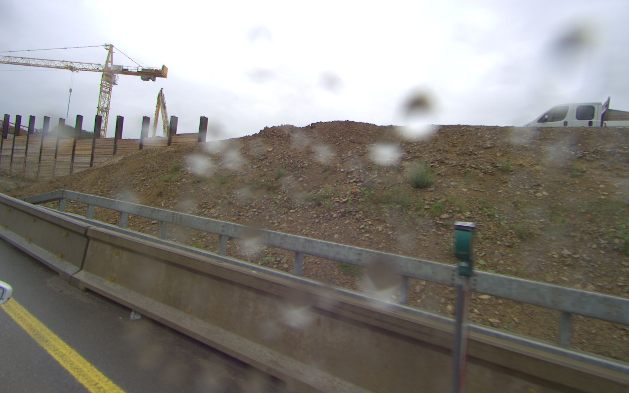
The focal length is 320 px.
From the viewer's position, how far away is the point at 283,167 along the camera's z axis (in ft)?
38.9

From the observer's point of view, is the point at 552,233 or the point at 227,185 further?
the point at 227,185

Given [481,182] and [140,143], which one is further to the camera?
[140,143]

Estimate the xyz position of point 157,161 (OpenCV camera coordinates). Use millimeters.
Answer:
(-7462, -1974, 15193)

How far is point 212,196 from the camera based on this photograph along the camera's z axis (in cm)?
1084

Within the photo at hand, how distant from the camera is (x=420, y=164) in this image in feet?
29.6

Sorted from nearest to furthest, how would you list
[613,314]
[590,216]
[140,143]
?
[613,314] → [590,216] → [140,143]

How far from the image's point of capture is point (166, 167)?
47.6 feet

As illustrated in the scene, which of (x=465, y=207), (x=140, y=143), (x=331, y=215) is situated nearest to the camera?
(x=465, y=207)

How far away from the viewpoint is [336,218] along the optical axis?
8.27 meters

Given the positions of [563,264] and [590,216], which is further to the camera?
[590,216]

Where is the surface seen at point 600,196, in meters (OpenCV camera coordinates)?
(6.52, -0.20, 7.40)

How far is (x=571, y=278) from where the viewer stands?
17.5 feet

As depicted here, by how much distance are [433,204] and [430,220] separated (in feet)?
1.85

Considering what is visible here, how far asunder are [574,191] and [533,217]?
168cm

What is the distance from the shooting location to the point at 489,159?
961 centimetres

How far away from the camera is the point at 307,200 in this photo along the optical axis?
372 inches

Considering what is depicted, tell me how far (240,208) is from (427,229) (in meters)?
5.43

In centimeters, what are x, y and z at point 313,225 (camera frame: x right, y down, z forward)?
(-6, 50, 823)

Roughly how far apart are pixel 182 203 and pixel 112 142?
1956 centimetres

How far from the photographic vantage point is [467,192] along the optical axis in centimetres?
838

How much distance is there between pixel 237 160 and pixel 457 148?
831cm

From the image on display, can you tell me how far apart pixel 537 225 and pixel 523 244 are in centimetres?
85
